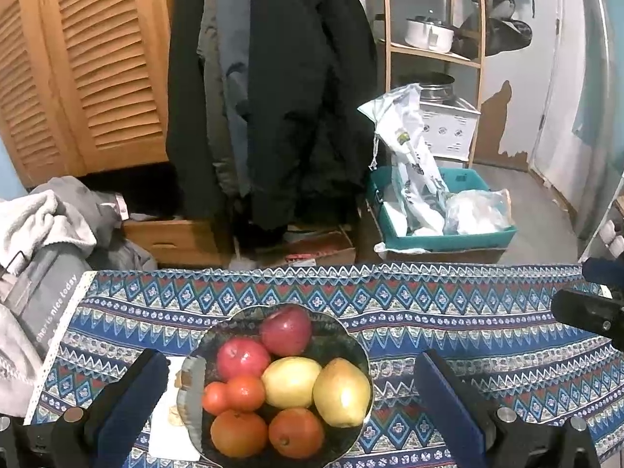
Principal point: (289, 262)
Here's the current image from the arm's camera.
With the camera at the origin and axes x right, y down, z forward, what are the coordinates of the red apple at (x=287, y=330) in cm?
[-0.3, 8.1, 36.0]
Find the pear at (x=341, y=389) in the camera frame (x right, y down, z forward) and report its coordinates in cm.
[5.5, 13.4, 29.6]
